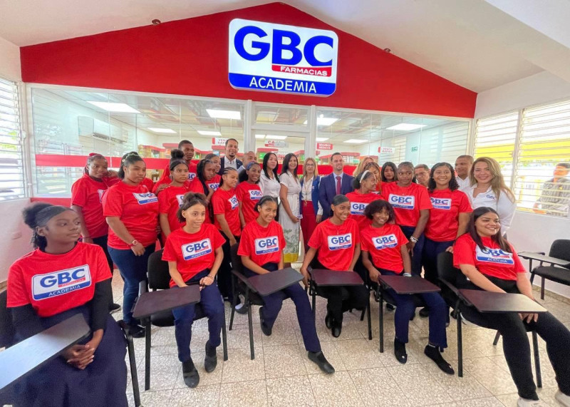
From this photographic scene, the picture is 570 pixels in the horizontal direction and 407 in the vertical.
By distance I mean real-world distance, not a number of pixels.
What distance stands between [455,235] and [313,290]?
1.64 m

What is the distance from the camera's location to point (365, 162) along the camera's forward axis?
132 inches

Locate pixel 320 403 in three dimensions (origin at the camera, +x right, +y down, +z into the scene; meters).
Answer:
(0.25, 1.40, 1.72)

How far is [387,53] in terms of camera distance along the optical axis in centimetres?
445

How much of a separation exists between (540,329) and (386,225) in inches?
52.3

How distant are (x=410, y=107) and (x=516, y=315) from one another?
3899 millimetres

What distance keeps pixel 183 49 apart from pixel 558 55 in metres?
4.77

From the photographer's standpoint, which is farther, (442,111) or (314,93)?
(442,111)

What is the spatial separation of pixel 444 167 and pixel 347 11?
2.87 metres

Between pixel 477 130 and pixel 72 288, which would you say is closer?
pixel 72 288

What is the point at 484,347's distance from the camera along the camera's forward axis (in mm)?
2367

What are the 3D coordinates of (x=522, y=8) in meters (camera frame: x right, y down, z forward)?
(2.31, -1.90, 2.38)

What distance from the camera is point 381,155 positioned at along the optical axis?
4.77 metres

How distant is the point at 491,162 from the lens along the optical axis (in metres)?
2.64

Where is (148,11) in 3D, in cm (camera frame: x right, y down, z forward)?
(-195, -275, 350)

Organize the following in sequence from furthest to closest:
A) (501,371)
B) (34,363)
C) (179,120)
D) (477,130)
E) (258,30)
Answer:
(477,130)
(179,120)
(258,30)
(501,371)
(34,363)

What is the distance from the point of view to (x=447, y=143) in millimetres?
4930

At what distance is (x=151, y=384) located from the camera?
6.08ft

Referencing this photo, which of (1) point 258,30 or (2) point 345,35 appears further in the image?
(2) point 345,35

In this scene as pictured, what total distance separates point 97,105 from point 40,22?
107cm

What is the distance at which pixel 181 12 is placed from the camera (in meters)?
3.70

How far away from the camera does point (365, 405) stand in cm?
171

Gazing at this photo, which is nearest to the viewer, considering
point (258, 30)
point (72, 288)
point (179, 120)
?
point (72, 288)
